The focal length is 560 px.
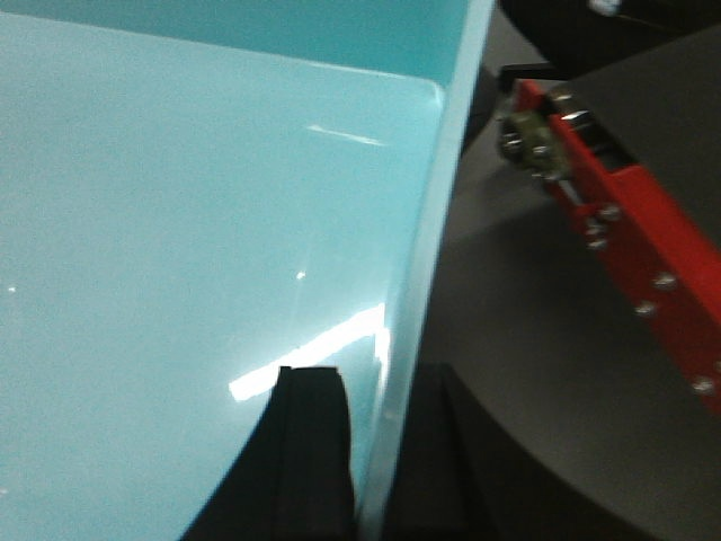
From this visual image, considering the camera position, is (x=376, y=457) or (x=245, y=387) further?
(x=245, y=387)

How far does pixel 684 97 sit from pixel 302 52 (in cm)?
50.3

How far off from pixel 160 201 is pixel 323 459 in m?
0.15

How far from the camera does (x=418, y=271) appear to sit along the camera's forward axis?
132 mm

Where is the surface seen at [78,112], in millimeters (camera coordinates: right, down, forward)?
(-108, -55, 215)

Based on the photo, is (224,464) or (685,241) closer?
(224,464)

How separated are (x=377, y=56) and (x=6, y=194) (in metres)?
0.15

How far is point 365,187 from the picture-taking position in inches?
8.55

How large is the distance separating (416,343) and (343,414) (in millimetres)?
33

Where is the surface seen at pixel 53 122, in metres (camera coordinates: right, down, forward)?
(-0.118, -0.051, 0.216)

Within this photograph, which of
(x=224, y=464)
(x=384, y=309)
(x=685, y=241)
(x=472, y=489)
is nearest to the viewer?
(x=472, y=489)

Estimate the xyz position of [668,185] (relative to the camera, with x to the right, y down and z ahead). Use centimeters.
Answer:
(27.8, -6.2, 50.4)

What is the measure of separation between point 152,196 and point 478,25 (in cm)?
12.9

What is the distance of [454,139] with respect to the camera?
0.484 ft

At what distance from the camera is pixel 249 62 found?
8.63 inches

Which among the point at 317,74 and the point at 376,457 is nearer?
the point at 376,457

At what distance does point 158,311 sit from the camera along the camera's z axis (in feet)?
0.66

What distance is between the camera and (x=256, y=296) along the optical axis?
204mm

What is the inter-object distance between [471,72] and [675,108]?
1.641 ft

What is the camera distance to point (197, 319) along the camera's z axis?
0.659 ft

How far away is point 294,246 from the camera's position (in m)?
0.21

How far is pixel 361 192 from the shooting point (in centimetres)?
21.6

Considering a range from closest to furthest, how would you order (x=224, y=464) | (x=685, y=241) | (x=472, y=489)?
1. (x=472, y=489)
2. (x=224, y=464)
3. (x=685, y=241)
